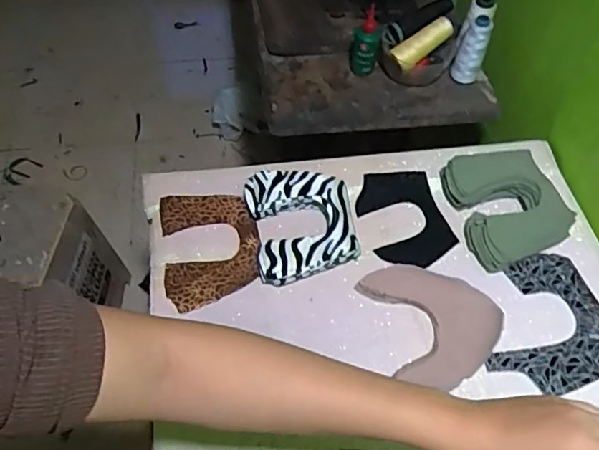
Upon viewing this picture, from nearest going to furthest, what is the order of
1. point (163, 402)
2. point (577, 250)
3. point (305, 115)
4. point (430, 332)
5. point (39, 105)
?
point (163, 402), point (430, 332), point (577, 250), point (305, 115), point (39, 105)

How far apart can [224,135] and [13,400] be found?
1523 mm

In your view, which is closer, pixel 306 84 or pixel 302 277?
pixel 302 277

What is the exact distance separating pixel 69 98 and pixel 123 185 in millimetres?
379

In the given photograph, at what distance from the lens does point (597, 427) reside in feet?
1.036

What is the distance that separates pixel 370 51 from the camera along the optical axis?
87.7cm

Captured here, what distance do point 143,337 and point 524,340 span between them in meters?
0.485

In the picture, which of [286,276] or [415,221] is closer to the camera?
[286,276]

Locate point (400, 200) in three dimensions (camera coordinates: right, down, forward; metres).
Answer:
(0.144, -0.034, 0.763)

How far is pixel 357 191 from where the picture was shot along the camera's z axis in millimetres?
762

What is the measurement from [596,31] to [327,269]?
485 mm

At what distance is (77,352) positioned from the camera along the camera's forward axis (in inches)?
11.67

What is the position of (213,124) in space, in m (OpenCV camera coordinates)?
(-0.277, -0.326, 1.736)

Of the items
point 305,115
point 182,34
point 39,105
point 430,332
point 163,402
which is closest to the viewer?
point 163,402

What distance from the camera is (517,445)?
31.7cm

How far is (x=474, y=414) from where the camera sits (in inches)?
13.28

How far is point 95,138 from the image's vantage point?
1.712 m

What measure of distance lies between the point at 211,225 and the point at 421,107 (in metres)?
0.397

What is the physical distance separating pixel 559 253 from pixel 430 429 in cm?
46.7

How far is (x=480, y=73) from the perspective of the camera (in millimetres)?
893

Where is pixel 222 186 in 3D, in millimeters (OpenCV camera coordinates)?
(-107, -53, 741)

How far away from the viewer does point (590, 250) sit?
0.697 meters
